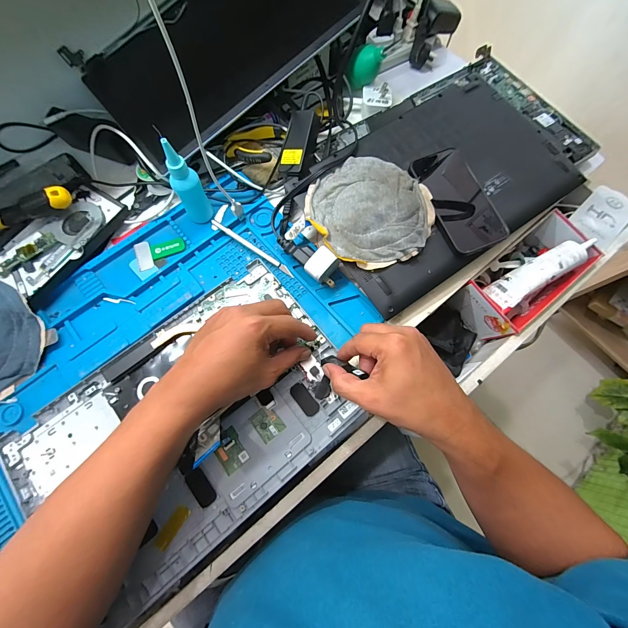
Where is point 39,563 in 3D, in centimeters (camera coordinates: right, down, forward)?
(-18.9, 17.1, 20.8)

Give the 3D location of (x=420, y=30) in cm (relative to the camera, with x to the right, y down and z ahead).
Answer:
(17.9, -47.9, 51.0)

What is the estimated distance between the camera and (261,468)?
33.1 cm

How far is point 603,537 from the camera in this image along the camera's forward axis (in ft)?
0.904

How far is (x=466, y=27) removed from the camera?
1153 mm

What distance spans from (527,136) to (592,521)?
484mm

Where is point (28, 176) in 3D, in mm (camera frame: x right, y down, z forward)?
(-425, -204, 451)

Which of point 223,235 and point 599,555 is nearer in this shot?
point 599,555

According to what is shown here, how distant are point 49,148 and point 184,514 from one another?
57.7 centimetres

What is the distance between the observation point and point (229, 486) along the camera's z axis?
0.326 m

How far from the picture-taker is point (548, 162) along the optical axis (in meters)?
0.427

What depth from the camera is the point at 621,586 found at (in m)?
0.236

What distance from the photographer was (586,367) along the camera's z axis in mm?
1086

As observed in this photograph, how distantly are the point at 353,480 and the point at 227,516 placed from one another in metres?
0.226

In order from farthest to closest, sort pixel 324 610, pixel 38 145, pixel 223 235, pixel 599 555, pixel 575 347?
pixel 575 347
pixel 38 145
pixel 223 235
pixel 599 555
pixel 324 610

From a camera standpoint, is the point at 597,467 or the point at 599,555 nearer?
the point at 599,555

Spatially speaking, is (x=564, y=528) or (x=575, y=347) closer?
(x=564, y=528)

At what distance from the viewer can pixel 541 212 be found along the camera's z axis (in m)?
0.424

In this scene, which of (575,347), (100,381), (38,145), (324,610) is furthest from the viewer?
(575,347)

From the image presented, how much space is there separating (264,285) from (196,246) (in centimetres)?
11.5

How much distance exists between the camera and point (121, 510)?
0.235 metres

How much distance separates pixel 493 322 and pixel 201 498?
0.422 metres

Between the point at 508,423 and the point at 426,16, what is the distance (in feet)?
3.615
